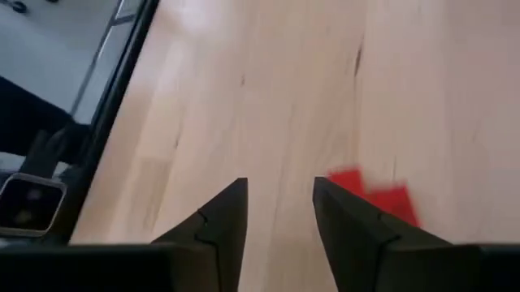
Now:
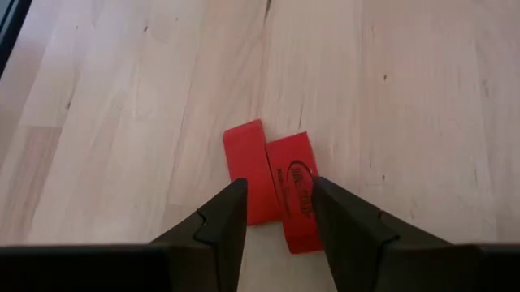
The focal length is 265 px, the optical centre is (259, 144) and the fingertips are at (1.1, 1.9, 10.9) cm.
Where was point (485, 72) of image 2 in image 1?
out of view
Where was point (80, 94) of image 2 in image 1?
[187, 137]
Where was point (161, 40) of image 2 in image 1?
[257, 94]
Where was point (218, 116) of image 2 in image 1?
[317, 161]
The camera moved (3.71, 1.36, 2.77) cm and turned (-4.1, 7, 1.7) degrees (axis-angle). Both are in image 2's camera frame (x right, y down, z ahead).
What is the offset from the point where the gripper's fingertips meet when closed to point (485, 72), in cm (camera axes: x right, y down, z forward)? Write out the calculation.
Match in image 1: out of view, so can't triangulate
Depth by eye ≈ 10.9 cm
Right of the camera = (x − centre x) × depth ÷ focal length = (485 − 259) × 10.9 ÷ 265 = 9.3 cm
Down from the camera = (y − centre y) × depth ÷ focal length = (72 − 144) × 10.9 ÷ 265 = -3.0 cm
From the fingertips = (right, down, depth) − fingertips = (9.3, -3.0, 10.9) − (1.1, 1.9, 10.9) = (8.2, -4.9, 0.0) cm
Would closing now pinch that exact spot? no
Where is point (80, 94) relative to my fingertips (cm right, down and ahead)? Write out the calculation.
Match in image 1: (187, 137)
Lens distortion: small
With the camera's turn undone = (187, 137) rotated by (4.1, -7, -1.7) degrees = (150, 120)
Disparity in x = 150 − 80 = 70 px
Pixels from centre = 150 − 259 = -109 px
Depth = (focal length × move right − pixels from centre × move ahead) ÷ disparity = (265 × 3.71 − (-109) × 2.77) ÷ 70 = (983.15 − (-301.93)) ÷ 70 = 1285.08 ÷ 70 = 18.4 cm
Right of the camera = (x − centre x) × depth ÷ focal length = (80 − 259) × 18.4 ÷ 265 = -12.4 cm
Down from the camera = (y − centre y) × depth ÷ focal length = (94 − 144) × 18.4 ÷ 265 = -3.5 cm
From the fingertips = (right, down, depth) − fingertips = (-12.4, -3.5, 18.4) − (1.1, 1.9, 10.9) = (-13.5, -5.4, 7.5) cm
Would closing now pinch that exact spot? no
